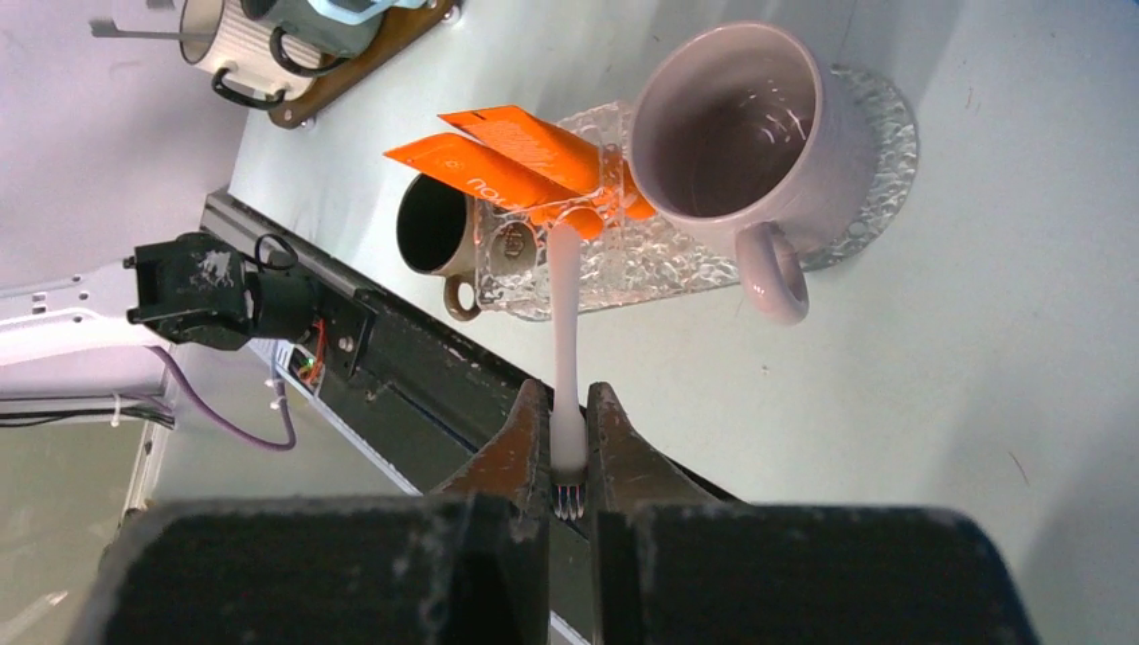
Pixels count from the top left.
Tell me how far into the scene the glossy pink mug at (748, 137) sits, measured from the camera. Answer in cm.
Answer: ~32.1cm
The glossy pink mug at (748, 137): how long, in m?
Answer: ~0.119m
